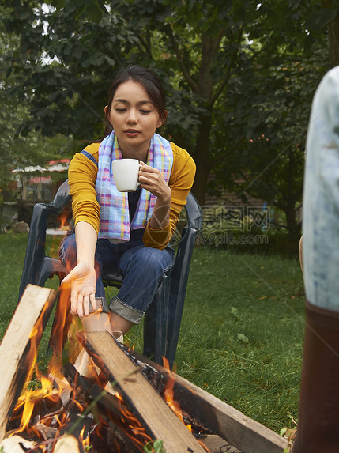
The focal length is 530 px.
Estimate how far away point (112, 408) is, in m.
1.467
